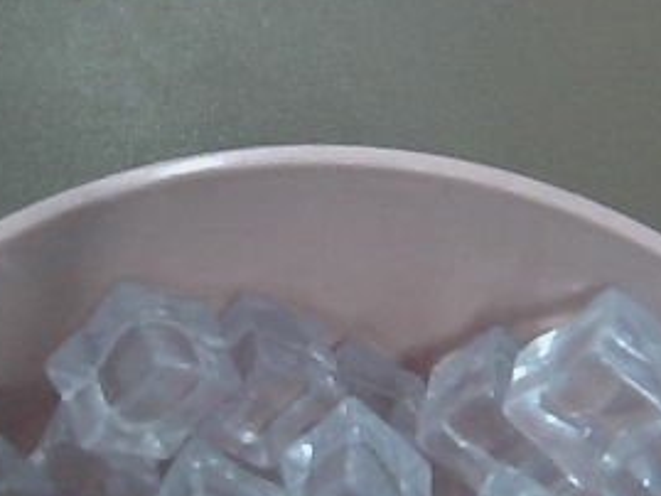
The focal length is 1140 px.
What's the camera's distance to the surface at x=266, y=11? 29.7 centimetres
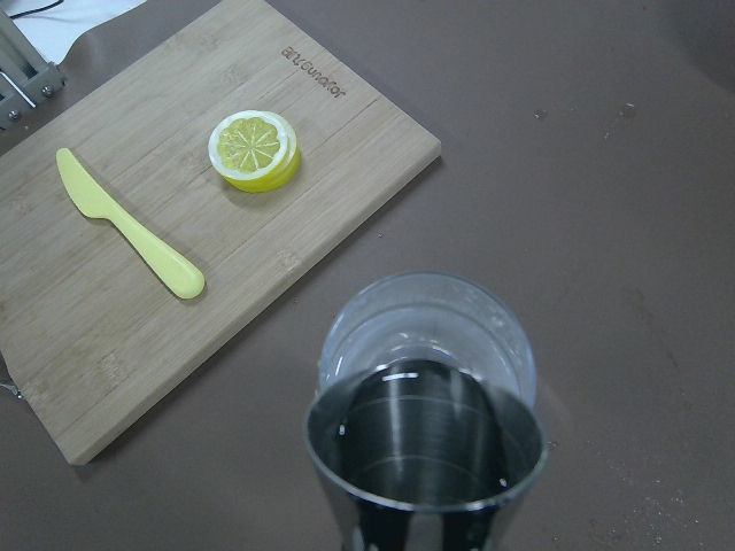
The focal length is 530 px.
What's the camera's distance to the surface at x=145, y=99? 43.0 centimetres
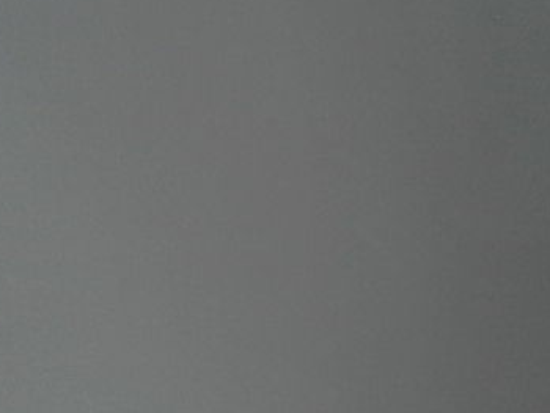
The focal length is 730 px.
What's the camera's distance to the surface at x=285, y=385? 38.6 centimetres
